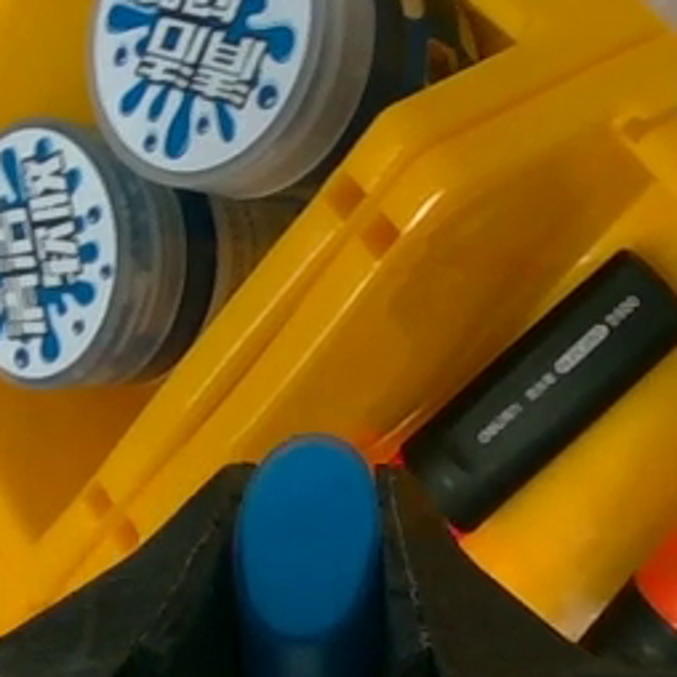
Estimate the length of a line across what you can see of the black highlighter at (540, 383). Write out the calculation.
True size ≈ 2.4 cm
Endpoints: (510, 350), (582, 428)
Apparent size = √((582 - 510)² + (428 - 350)²) = 106 px
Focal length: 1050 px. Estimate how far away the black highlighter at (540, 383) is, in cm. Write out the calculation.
Depth = focal length · true size / apparent size = 1050 · 2.4 / 106 = 23.8 cm
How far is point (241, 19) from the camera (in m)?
0.205
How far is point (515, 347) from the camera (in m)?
0.238
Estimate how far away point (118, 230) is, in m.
0.227
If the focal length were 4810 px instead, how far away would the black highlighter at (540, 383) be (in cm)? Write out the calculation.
Depth = focal length · true size / apparent size = 4810 · 2.4 / 106 = 108.9 cm
